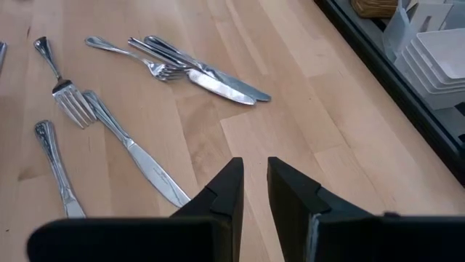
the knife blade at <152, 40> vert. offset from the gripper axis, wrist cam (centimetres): up 5.5
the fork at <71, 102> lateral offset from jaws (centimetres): left 21.1
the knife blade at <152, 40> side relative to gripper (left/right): left
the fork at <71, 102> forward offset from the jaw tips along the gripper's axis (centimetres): 19.1
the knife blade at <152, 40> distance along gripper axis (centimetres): 29.5
